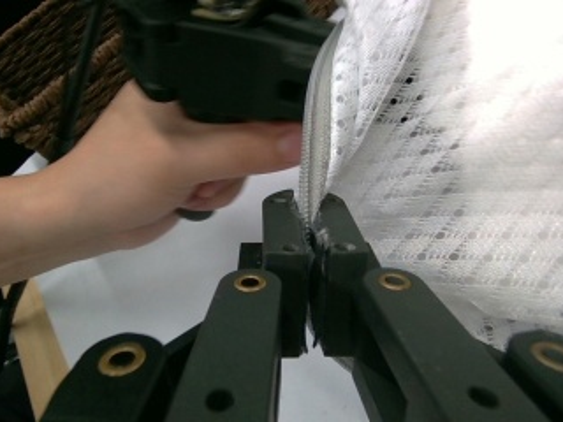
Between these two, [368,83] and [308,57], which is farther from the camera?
[308,57]

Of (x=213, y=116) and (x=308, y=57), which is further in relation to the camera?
(x=213, y=116)

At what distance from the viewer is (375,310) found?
0.213ft

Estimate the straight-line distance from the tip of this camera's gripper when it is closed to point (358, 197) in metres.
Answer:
0.024

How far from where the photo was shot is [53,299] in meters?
0.328

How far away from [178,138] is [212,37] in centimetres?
4.6

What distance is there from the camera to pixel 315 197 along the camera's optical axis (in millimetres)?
100

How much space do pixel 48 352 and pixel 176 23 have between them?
0.311 m

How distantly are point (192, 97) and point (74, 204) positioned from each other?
0.263 ft

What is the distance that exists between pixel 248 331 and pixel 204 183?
0.123 metres

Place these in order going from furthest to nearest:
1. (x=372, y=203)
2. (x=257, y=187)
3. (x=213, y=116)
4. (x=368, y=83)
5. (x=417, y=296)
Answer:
1. (x=257, y=187)
2. (x=213, y=116)
3. (x=372, y=203)
4. (x=368, y=83)
5. (x=417, y=296)

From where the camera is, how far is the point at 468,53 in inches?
4.66

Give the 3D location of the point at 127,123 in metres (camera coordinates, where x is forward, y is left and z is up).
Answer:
(0.161, 0.065, 0.037)

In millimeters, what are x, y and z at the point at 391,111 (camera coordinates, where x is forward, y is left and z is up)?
(120, -34, 31)

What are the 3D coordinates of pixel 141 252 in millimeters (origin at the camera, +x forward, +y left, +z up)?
(311, 114, -34)

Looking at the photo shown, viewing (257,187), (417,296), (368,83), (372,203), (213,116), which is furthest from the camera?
(257,187)

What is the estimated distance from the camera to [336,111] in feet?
0.329

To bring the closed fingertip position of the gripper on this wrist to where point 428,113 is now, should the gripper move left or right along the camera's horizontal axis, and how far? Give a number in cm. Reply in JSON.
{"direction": "right", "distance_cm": 3.8}

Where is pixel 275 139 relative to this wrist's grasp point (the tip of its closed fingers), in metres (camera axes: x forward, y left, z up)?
(0.036, 0.010, 0.034)

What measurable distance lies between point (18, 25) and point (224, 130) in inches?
16.93

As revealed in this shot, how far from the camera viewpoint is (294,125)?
0.146 m

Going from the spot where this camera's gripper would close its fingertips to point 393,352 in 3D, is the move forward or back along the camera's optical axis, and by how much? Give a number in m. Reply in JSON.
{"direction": "back", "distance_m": 0.054}

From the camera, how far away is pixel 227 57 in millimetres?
125

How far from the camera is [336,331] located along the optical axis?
0.080 meters

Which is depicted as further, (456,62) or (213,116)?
(213,116)

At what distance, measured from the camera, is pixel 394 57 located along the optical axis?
0.105 metres

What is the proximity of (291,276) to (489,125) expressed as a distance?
0.079 m
